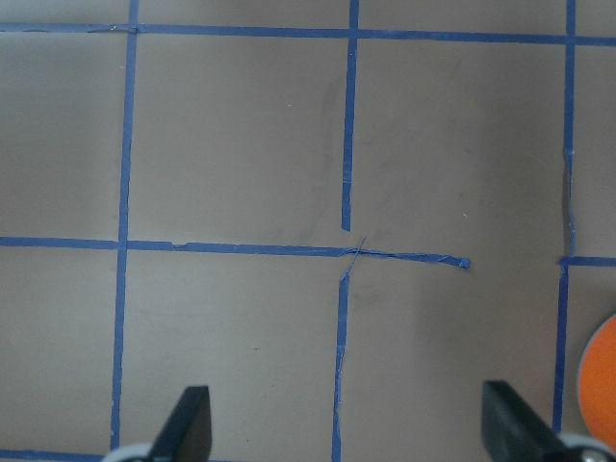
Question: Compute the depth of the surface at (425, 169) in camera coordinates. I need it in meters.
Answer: Around 0.487 meters.

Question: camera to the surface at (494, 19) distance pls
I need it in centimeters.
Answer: Around 48.5 centimeters.

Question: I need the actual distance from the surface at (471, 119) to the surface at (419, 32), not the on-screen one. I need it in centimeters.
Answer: Around 11.1 centimeters.

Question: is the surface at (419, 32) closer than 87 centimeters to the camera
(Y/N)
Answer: Y.

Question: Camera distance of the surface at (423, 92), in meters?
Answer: Around 0.487 meters.

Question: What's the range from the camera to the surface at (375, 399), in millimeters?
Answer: Around 490 millimeters.

